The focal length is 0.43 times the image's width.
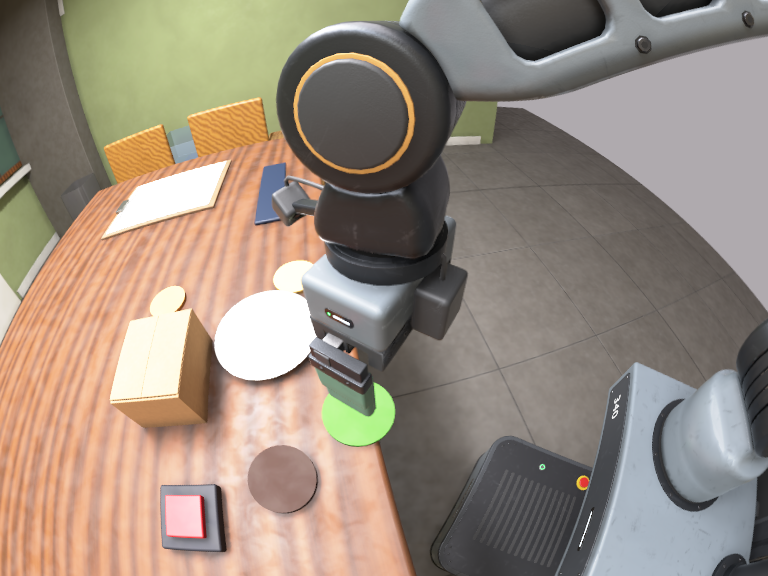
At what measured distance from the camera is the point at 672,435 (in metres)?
0.24

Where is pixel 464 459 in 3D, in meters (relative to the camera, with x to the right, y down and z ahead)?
(0.294, 0.627, 1.059)

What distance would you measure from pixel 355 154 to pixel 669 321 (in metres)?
2.20

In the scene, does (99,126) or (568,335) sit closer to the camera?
(568,335)

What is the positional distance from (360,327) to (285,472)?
32.3cm

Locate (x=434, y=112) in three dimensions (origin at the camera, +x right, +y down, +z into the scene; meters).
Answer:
(0.016, -0.057, 0.094)

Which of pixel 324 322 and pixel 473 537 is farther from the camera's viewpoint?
pixel 473 537

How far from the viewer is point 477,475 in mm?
805

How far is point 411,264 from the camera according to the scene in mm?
156

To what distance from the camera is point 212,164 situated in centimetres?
107.0

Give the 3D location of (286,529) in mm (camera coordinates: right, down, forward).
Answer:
(-123, 305, 322)

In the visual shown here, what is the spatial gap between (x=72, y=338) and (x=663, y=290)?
2812 mm

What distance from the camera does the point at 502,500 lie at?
738mm

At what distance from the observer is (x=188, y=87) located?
2035 mm

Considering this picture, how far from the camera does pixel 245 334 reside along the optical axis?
534mm

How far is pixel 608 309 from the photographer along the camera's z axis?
1.53 meters

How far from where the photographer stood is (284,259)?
678 millimetres

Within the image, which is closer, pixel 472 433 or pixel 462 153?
pixel 472 433

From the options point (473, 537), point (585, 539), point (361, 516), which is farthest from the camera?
point (473, 537)

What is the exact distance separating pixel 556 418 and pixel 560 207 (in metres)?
1.74

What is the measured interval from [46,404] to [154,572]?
1.472ft

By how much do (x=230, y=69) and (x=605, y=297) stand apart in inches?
124.76

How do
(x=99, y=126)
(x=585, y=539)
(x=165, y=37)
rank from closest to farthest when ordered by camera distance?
(x=585, y=539)
(x=165, y=37)
(x=99, y=126)
